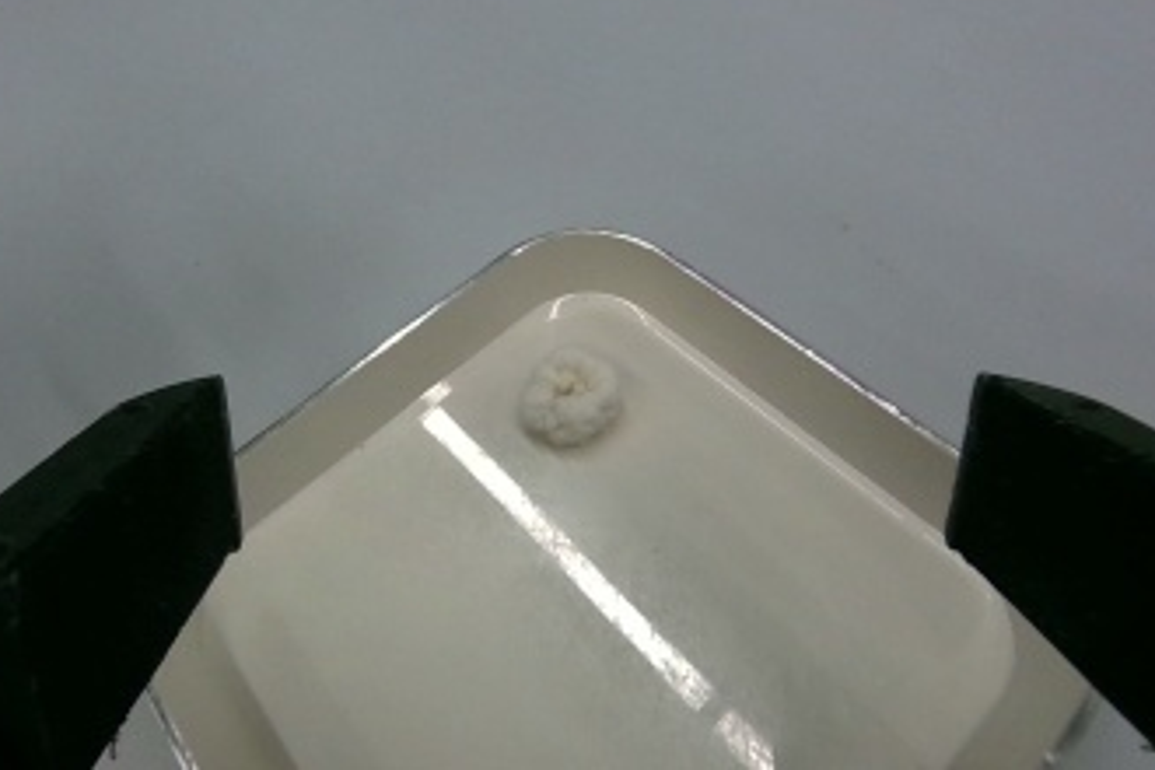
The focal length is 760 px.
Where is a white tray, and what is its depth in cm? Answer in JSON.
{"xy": [677, 596], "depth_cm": 16.0}
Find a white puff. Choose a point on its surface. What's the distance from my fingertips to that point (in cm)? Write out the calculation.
Where the fingertips would meet: pixel (580, 393), depth ≈ 11.2 cm
White puff: pixel (568, 393), depth ≈ 18.2 cm
Ahead = object depth - fingertip depth = 18.2 - 11.2 = 7.0 cm
Right of the fingertips ≈ 0.3 cm
Down from the fingertips ≈ 0.4 cm
Total distance = √(ahead² + right² + down²) = √(7.0² + 0.3² + 0.4²) = 7.0 cm
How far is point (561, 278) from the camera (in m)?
0.206
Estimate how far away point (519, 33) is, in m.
0.288
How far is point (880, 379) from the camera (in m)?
0.185
